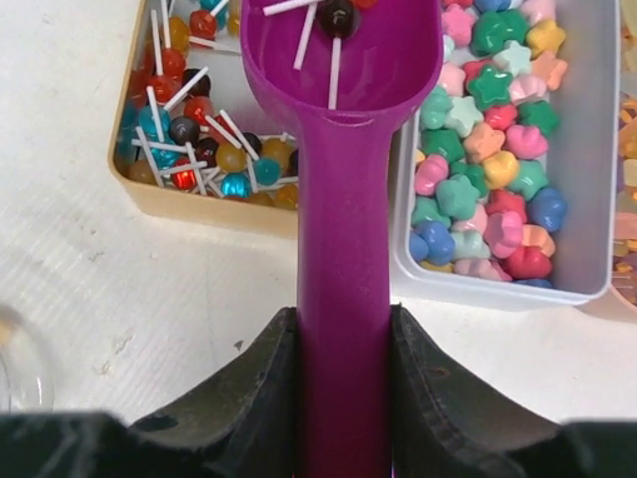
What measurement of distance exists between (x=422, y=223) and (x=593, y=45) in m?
0.129

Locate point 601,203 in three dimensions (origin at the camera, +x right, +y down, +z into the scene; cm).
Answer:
(13.1, -1.7, 24.3)

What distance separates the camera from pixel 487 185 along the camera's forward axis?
0.918ft

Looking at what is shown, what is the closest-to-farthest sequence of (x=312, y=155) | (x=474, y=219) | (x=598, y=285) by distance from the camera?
1. (x=312, y=155)
2. (x=598, y=285)
3. (x=474, y=219)

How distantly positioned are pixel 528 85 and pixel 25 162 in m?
0.256

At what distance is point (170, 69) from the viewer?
0.262 m

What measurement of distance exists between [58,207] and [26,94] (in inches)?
2.27

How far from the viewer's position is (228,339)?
0.259 metres

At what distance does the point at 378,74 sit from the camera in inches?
6.13

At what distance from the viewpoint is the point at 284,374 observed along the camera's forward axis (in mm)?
101

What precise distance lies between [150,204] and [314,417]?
157 mm

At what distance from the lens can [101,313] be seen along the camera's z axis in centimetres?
25.3

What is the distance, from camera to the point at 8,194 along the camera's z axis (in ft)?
0.844

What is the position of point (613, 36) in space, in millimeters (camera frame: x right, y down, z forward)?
(143, -98, 255)

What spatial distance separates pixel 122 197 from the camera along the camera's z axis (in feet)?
0.869

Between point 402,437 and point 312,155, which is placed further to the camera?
point 312,155

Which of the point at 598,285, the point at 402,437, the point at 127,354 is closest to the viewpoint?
the point at 402,437

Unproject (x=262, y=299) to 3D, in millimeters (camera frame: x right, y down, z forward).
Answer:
(-27, 30, 265)

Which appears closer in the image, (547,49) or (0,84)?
(0,84)

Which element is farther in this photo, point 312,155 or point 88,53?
point 88,53

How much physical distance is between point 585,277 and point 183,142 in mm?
197

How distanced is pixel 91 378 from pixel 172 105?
0.428ft

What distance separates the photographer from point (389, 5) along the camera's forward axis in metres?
0.157
